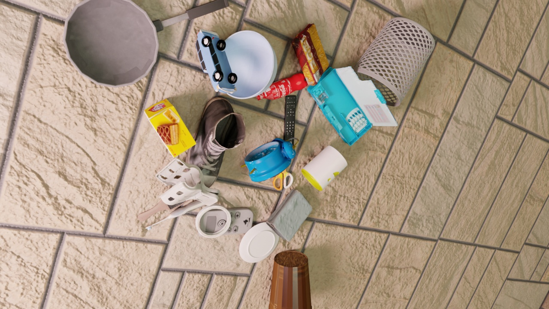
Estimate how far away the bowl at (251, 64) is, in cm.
90.6
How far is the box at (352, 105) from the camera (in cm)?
108.0
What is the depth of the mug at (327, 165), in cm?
111.2
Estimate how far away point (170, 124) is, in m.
0.85
